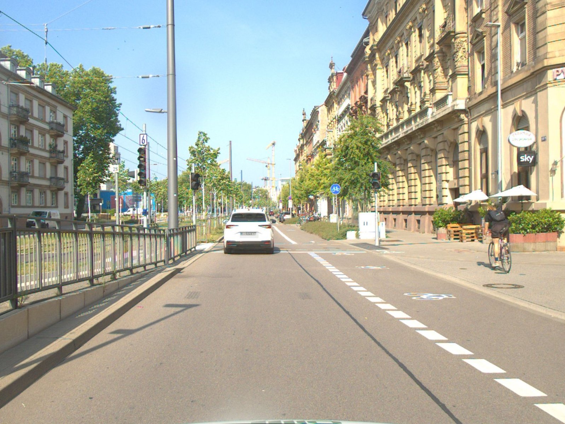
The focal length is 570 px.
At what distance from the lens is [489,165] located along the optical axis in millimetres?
26158

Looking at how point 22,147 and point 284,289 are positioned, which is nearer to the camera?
point 284,289

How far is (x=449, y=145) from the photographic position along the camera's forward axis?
31.7 m

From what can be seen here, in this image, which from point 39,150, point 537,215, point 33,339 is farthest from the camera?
point 39,150

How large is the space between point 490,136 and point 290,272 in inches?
626

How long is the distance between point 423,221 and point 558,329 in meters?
28.8

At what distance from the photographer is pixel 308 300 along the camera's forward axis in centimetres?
966

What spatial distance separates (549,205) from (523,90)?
4854 millimetres

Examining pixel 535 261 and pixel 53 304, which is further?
pixel 535 261

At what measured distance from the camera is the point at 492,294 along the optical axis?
10.7 m

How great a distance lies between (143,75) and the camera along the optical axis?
18557mm

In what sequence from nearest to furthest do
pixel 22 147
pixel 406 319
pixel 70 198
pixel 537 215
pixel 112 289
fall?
pixel 406 319 → pixel 112 289 → pixel 537 215 → pixel 22 147 → pixel 70 198

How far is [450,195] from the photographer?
106 feet

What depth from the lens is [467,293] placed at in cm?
1070

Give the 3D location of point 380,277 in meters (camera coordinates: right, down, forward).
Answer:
(2.22, 1.42, 12.99)

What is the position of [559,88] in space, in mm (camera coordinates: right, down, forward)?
(9697, -4112, 20280)

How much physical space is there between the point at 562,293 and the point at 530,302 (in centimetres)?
116

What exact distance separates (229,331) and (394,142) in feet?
121

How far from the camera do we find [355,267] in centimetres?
1540

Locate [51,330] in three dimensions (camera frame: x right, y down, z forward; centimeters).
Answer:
(-266, 130, 649)

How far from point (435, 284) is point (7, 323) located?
869 centimetres

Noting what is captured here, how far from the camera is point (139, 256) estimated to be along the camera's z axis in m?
12.4

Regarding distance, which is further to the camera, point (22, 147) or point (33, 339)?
point (22, 147)
